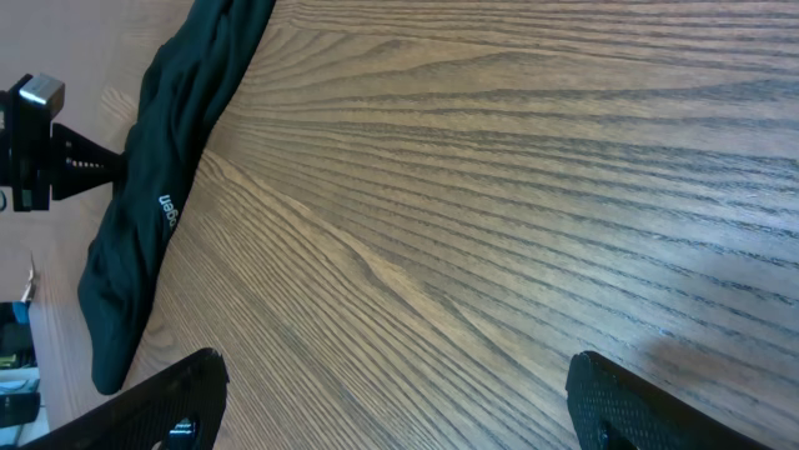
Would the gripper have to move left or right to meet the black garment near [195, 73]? left
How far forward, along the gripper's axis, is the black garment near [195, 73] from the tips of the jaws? 33.1 cm
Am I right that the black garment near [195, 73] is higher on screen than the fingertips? yes
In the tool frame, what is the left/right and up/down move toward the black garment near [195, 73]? left 19.2 cm / up 4.2 cm
